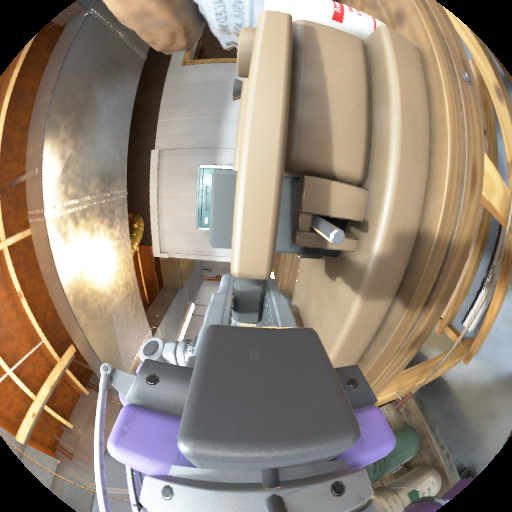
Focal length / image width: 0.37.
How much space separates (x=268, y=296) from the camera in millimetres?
130

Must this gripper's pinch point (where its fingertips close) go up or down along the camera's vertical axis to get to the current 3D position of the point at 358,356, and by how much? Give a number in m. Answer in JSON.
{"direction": "down", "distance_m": 0.104}

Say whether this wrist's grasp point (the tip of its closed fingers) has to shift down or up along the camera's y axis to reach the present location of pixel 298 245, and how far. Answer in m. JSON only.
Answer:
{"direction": "up", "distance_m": 0.034}

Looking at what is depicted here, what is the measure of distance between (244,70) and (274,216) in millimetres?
146

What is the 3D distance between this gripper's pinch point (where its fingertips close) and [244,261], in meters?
0.051

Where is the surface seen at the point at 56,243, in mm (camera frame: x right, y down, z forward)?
(-981, -61, 549)

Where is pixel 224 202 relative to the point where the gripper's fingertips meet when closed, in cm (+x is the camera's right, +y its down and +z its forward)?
(-2.3, -7.5, 0.3)

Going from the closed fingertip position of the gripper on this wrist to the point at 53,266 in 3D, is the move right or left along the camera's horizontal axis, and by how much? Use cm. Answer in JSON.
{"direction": "left", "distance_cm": 101.2}

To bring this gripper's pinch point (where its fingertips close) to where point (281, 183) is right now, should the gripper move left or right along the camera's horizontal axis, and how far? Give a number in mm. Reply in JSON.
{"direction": "right", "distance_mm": 22}

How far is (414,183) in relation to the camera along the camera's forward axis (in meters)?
0.113

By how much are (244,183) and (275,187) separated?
0.73 inches

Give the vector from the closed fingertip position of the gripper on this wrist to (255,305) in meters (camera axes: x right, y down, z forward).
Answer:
(0.006, 0.011, -0.033)

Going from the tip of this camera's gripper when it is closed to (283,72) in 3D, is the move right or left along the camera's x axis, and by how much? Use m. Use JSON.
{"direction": "right", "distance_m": 0.025}

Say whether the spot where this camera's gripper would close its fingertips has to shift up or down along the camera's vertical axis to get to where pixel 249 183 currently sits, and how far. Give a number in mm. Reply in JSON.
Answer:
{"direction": "up", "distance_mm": 68}

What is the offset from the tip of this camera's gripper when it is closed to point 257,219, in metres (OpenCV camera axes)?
(0.007, -0.047, -0.054)

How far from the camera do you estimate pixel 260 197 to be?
10.9 cm

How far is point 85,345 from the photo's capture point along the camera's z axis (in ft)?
2.506

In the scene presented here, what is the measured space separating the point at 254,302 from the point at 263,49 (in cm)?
18.8

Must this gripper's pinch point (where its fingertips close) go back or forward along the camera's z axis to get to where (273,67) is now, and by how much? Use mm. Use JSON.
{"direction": "back", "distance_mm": 86}

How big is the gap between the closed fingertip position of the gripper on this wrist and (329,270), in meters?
0.116
